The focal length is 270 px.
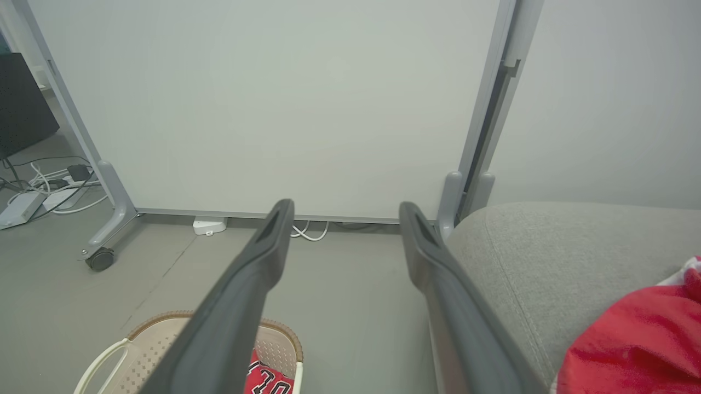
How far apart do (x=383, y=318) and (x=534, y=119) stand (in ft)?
1.851

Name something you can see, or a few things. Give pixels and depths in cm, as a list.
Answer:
- seat (520, 247): 31.5 cm
- red garment (636, 339): 17.3 cm

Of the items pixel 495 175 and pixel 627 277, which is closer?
pixel 627 277

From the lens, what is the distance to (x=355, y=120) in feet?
2.014

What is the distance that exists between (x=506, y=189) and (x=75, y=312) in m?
1.116

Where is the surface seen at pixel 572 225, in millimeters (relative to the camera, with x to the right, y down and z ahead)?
(286, 40, 330)

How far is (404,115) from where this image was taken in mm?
601

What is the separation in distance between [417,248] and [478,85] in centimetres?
58.9

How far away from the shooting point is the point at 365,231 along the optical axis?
33.30 inches

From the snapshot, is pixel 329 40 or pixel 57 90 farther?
pixel 57 90

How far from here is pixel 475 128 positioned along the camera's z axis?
0.608m

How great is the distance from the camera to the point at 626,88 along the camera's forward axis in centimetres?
52.4

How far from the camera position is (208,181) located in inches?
29.15

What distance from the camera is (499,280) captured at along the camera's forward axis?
0.297 m

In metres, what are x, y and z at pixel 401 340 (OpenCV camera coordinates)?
(0.114, 0.314, 0.568)

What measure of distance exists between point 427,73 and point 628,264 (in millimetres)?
450

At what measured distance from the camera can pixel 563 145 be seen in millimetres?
611

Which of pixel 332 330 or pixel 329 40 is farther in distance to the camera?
pixel 332 330
